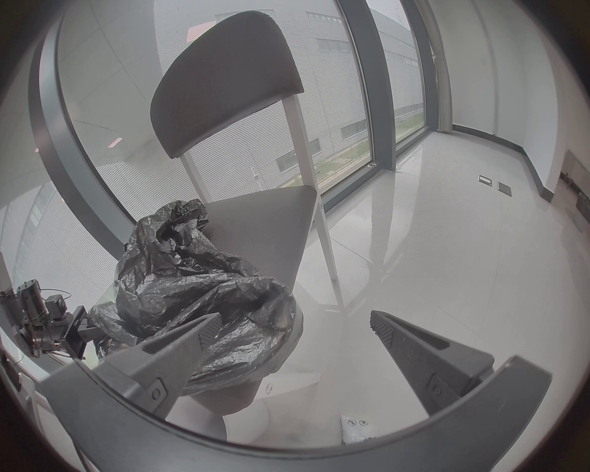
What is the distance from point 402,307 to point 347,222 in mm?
498

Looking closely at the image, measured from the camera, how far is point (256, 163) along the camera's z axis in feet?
2.141

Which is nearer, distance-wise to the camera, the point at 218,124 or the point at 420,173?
the point at 218,124

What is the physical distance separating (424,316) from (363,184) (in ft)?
2.910

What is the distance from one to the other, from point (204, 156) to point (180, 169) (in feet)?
0.345

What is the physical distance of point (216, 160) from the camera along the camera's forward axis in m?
0.553

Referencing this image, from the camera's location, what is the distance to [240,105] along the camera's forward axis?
222 millimetres

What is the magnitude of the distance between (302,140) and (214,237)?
0.773 feet

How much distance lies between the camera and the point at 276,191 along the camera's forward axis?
32.0 cm

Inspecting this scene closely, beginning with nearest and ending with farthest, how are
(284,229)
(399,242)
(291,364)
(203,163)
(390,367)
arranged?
(284,229) → (390,367) → (291,364) → (203,163) → (399,242)

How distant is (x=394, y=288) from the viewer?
50.8 centimetres

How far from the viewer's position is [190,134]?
277 millimetres

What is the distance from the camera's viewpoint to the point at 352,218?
0.827 meters

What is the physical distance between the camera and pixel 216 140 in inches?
20.36

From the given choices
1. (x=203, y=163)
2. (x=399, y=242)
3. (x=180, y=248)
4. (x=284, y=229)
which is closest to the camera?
(x=180, y=248)

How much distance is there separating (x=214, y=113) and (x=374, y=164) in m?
1.132

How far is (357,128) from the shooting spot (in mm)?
892

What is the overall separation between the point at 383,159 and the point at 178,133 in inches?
48.92

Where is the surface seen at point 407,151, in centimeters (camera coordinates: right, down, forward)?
(109.2, -82.9, 122.3)

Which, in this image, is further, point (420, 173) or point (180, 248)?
point (420, 173)

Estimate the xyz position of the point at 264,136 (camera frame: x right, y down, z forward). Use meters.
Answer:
(-0.131, -0.438, 0.620)

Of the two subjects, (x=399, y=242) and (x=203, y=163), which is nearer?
(x=203, y=163)

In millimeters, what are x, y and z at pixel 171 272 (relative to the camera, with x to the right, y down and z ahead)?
(-139, 40, 151)
